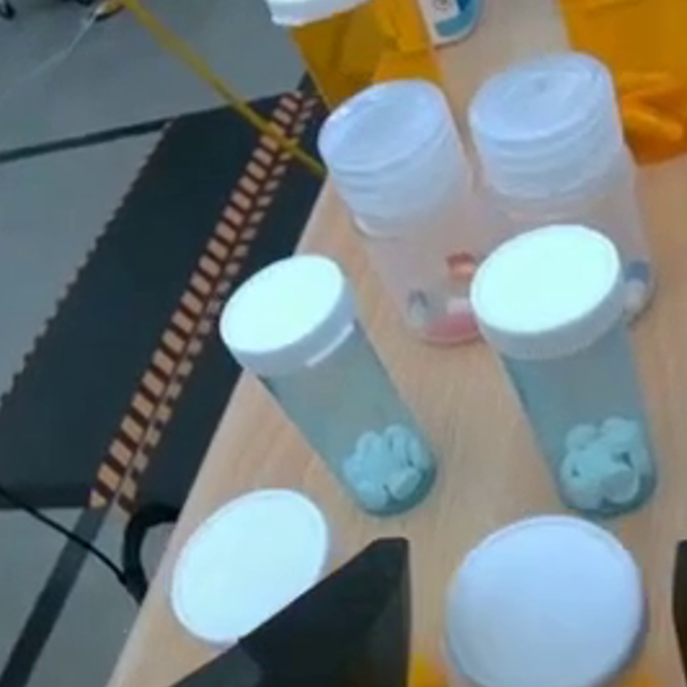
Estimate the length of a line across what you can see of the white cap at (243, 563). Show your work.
Physical size ≈ 2.5 cm
Edge pixels: (177, 614), (317, 509)
Size in the image = √((317 − 177)² + (614 − 509)²) = 175 px
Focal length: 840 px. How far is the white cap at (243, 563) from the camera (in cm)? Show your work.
Depth = focal length × physical size / size in the image = 840 × 2.5 / 175 = 12.0 cm
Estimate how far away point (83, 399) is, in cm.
191.7
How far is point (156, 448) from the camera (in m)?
1.73
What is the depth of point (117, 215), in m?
2.39
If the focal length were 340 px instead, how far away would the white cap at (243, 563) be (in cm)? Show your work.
Depth = focal length × physical size / size in the image = 340 × 2.5 / 175 = 4.9 cm
